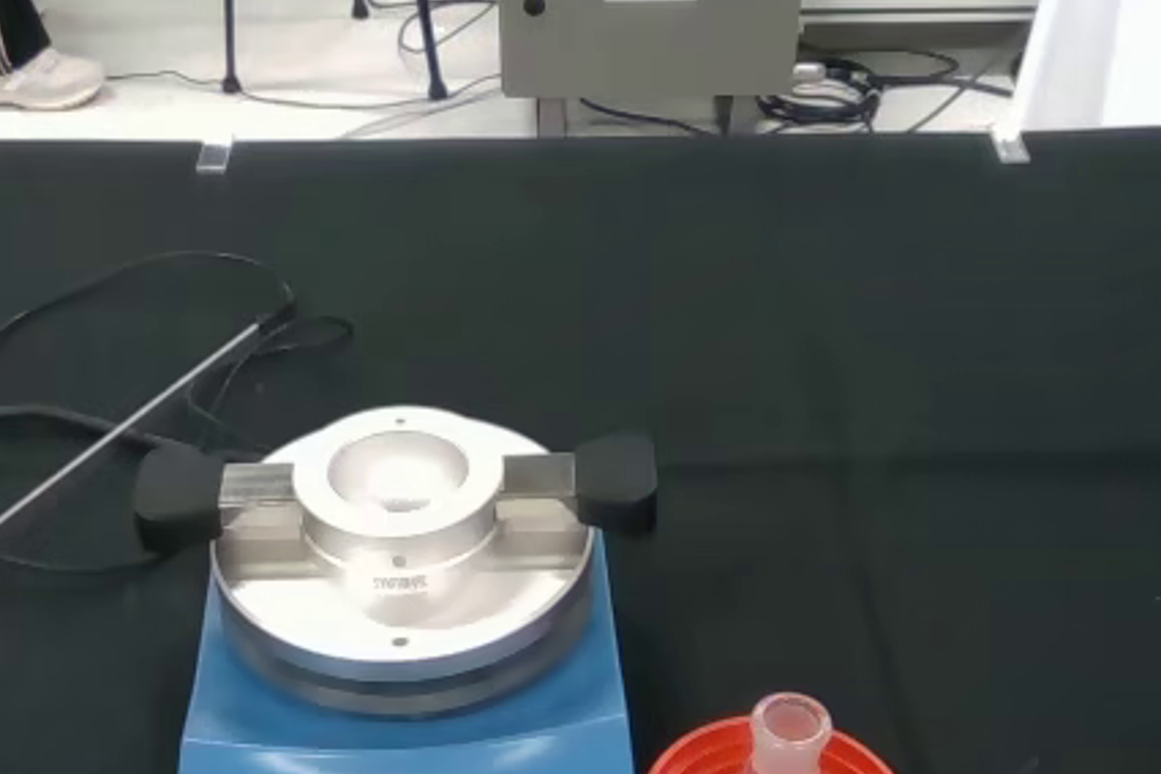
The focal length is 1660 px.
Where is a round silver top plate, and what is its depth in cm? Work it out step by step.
Position in the image: (412, 573)
Edges: (245, 624), (504, 502)
Span in the image = sqrt((504 - 245)**2 + (624 - 502)**2) = 286 px
Physical span ~ 10.2 cm
Distance = focal length * physical span / span in the image = 1660 * 10.2 / 286 = 59.2 cm
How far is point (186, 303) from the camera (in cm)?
90.1
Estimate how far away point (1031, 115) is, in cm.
222.5
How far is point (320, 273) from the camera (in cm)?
92.5
